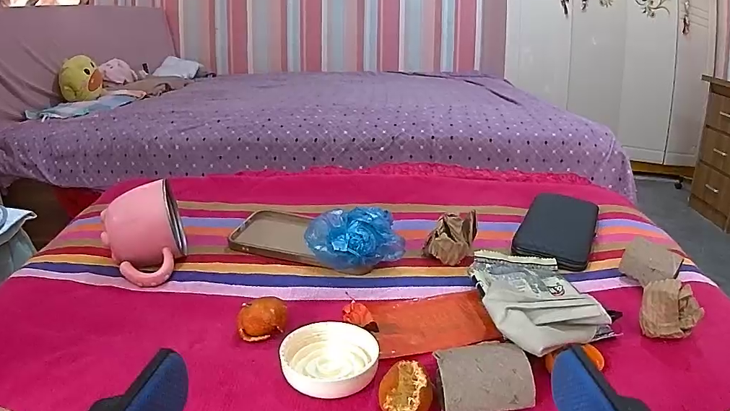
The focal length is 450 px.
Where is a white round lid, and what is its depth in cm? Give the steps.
Location: (328, 359)
Opposite edges: (279, 360), (378, 360)
Size in the image = 378 - 279 = 99 px
True size ≈ 6.0 cm
Depth = focal length × true size / size in the image = 450 × 6.0 / 99 = 27.3 cm
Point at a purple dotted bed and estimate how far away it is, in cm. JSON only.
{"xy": [296, 123], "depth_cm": 115.2}
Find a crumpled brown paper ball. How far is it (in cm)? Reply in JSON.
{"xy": [669, 310], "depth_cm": 27.0}
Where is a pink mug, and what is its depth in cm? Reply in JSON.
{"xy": [142, 231], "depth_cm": 36.0}
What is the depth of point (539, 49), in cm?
223.9
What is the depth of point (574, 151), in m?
1.093
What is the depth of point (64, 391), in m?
0.229
